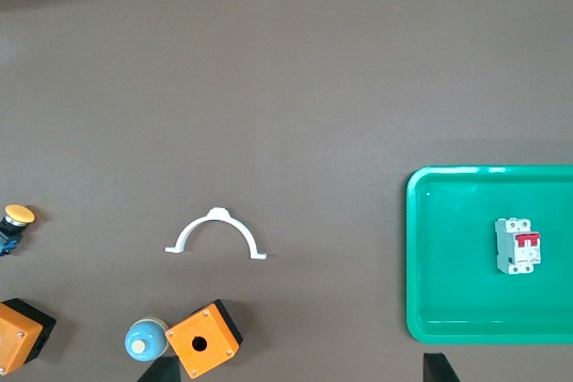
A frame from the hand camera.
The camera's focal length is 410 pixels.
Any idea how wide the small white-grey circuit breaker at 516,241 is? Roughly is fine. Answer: About 6 centimeters, judging by the image.
